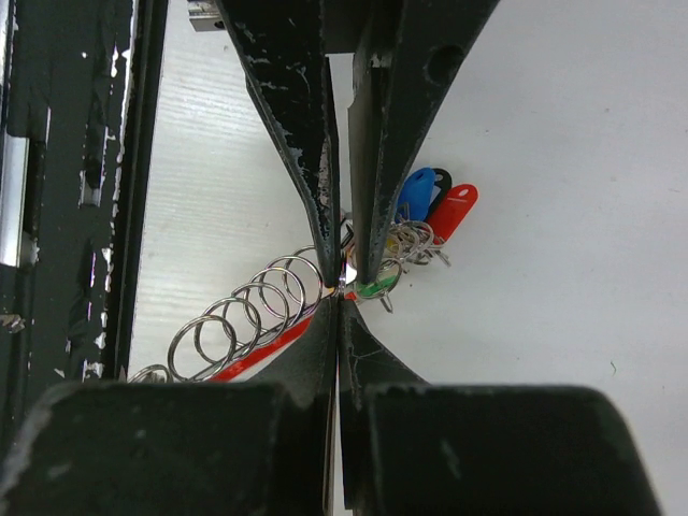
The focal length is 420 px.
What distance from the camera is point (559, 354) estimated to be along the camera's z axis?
27.1 cm

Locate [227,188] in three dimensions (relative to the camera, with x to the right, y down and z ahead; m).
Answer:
(-0.066, -0.040, 0.237)

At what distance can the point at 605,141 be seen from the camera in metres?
0.262

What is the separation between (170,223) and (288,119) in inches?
6.50

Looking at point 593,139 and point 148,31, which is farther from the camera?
point 593,139

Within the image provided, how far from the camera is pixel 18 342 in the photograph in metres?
0.229

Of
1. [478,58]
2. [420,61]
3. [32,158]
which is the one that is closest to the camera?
[420,61]

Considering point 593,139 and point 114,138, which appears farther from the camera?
point 593,139

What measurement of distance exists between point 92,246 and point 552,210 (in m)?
0.272

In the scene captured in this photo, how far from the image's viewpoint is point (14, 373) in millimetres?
230

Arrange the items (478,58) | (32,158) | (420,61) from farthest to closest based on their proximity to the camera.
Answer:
(478,58)
(32,158)
(420,61)

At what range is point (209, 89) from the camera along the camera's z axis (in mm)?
231

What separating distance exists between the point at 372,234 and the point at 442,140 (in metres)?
0.148

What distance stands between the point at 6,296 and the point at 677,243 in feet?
1.339

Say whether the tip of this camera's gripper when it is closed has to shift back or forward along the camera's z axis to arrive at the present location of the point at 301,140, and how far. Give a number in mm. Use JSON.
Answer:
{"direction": "back", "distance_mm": 51}

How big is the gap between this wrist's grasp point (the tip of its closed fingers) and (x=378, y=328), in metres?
0.111

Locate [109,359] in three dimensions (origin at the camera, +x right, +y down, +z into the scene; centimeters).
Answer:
(-13.4, 5.7, 23.8)

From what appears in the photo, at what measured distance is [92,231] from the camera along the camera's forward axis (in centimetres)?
22.9

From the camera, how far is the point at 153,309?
0.238 metres

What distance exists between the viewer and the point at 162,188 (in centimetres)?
23.3

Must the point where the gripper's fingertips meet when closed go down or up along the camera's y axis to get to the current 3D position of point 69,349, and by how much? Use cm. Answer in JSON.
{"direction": "down", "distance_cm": 3.4}

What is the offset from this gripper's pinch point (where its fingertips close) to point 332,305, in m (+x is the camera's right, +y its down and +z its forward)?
(-0.002, -0.002, -0.015)

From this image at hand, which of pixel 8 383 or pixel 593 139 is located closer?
pixel 8 383

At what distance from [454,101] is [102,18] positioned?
19.8 cm

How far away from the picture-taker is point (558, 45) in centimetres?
25.2

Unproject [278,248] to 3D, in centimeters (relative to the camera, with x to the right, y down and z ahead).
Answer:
(-3.8, -0.6, 24.3)
